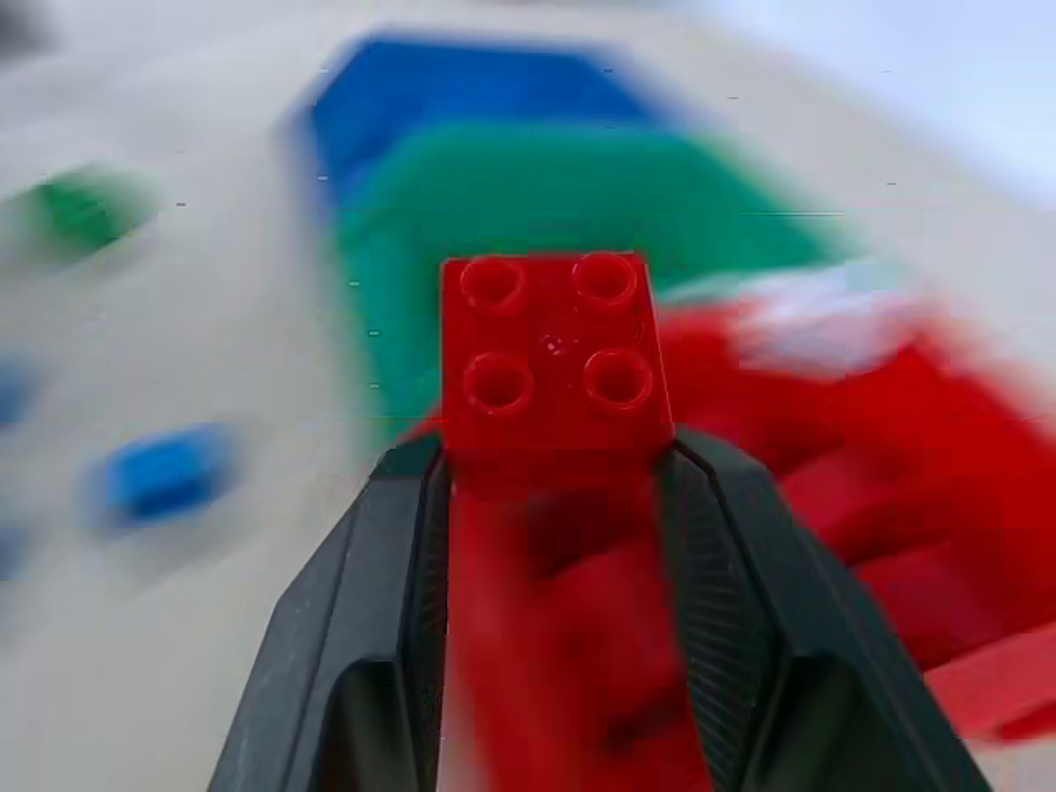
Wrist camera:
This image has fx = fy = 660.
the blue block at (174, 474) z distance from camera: 20 centimetres
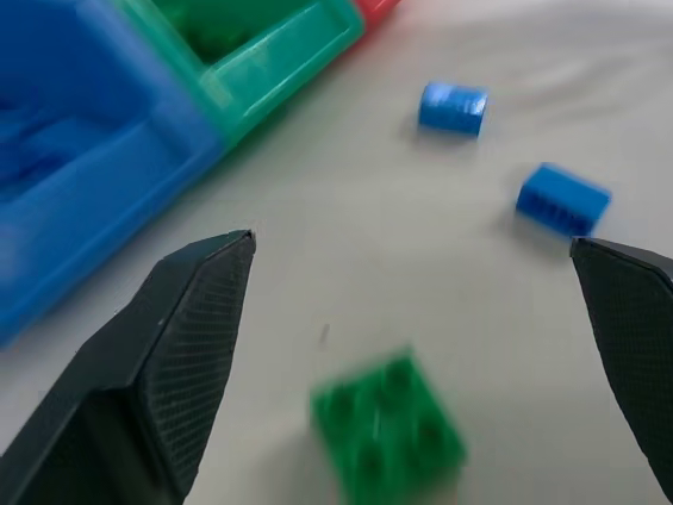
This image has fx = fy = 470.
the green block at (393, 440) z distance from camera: 11 centimetres
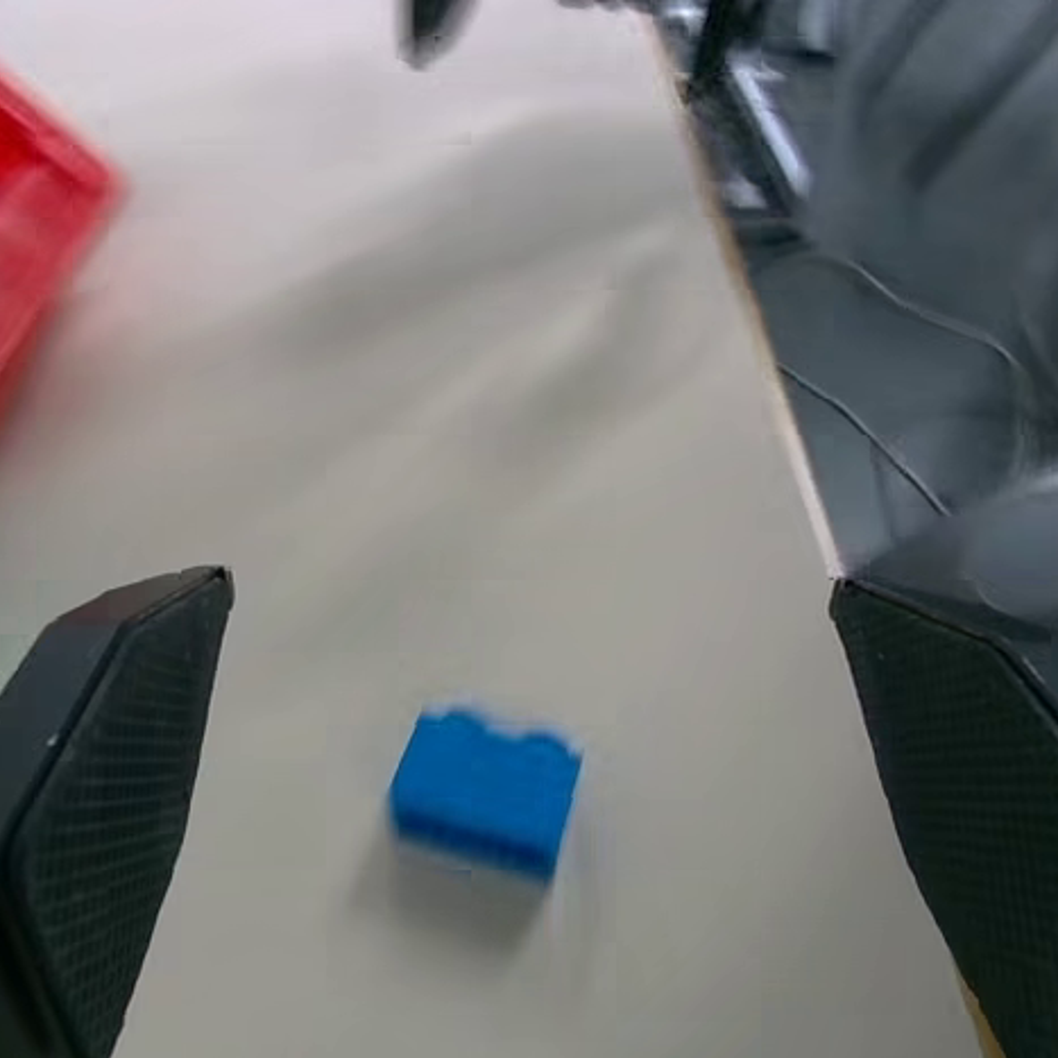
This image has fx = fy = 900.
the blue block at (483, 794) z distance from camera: 16 centimetres
